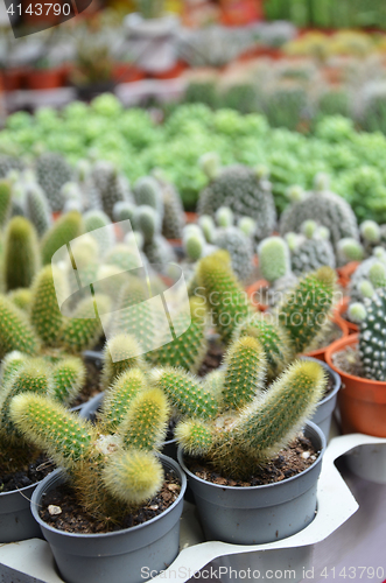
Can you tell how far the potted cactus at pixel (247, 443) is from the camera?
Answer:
332 mm
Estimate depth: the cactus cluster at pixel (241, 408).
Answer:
348 mm
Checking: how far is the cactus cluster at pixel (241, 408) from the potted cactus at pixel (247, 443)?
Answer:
19 mm
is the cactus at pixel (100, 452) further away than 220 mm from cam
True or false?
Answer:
True
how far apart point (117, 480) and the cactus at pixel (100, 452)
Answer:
25 mm
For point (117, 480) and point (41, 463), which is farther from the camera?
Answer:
Point (41, 463)
